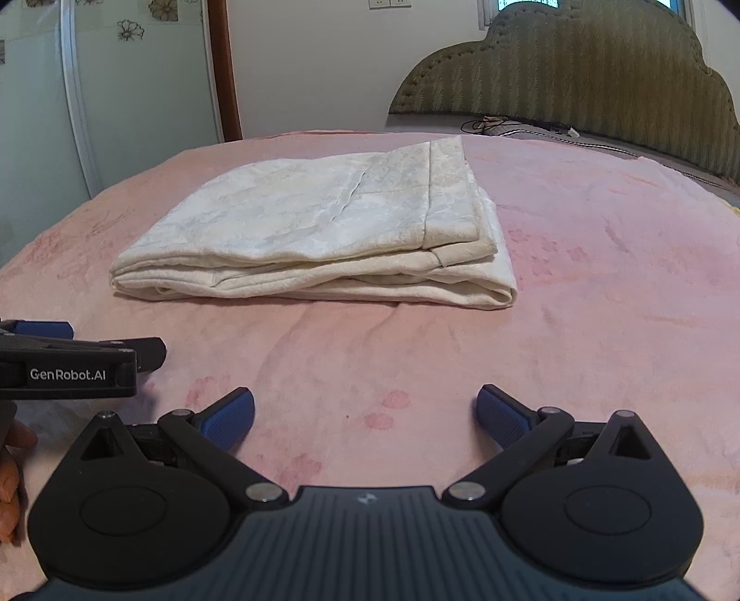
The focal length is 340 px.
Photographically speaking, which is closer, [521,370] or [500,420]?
[500,420]

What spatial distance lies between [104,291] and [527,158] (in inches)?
25.69

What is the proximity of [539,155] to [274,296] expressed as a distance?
0.585 metres

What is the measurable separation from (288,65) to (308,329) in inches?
60.57

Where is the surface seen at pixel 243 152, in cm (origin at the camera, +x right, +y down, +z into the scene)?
(-25.3, -32.7, 62.0)

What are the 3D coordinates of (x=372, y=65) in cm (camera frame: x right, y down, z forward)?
(1.6, -102.5, 117.5)

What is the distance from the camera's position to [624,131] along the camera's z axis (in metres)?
1.048

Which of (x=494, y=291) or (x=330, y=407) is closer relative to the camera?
(x=330, y=407)

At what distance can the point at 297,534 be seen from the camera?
0.155 ft

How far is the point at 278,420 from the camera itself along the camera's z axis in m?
0.156

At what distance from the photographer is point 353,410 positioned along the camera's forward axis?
0.520 feet

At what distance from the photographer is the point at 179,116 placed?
108.9 cm

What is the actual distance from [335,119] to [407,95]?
340 millimetres

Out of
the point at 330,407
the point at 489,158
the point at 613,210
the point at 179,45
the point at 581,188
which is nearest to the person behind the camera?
the point at 330,407

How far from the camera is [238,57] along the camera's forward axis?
1.213 m

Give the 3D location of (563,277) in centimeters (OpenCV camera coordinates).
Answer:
(14.2, -2.6, 22.3)

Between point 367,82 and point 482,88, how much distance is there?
18.72 inches

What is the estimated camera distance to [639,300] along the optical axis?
200 millimetres

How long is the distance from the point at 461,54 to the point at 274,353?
141.1 cm

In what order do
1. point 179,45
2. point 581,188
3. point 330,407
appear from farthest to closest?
point 179,45
point 581,188
point 330,407

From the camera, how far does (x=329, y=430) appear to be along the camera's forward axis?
151mm

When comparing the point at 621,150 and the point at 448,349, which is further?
the point at 621,150

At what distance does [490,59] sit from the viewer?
1033 mm
